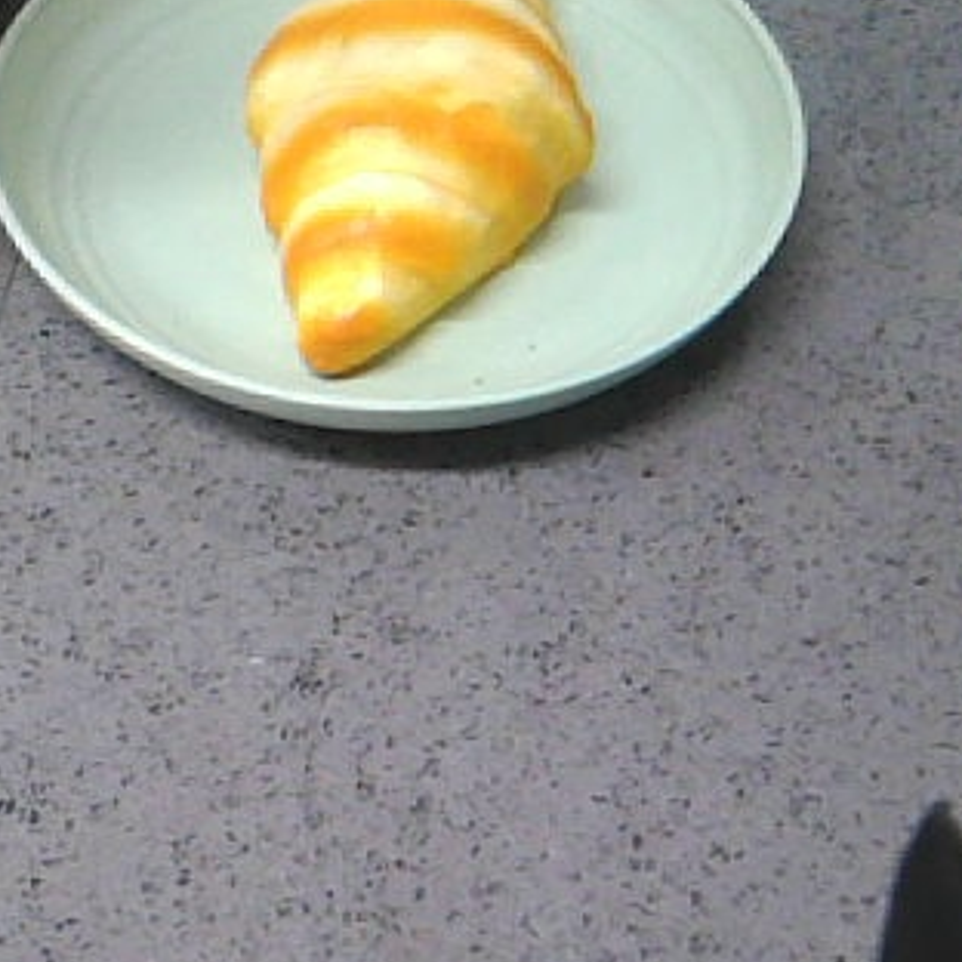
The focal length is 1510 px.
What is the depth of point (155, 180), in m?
0.38
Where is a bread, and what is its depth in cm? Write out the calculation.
Location: (417, 121)
Edges: (263, 175), (572, 69)
Span in pixels = √((572 - 263)² + (175 - 69)²) = 327 px
Physical span ≈ 7.5 cm
Depth = focal length × physical span / span in pixels = 1510 × 7.5 / 327 = 34.6 cm
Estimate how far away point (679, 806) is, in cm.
29.4
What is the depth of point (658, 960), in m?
0.28
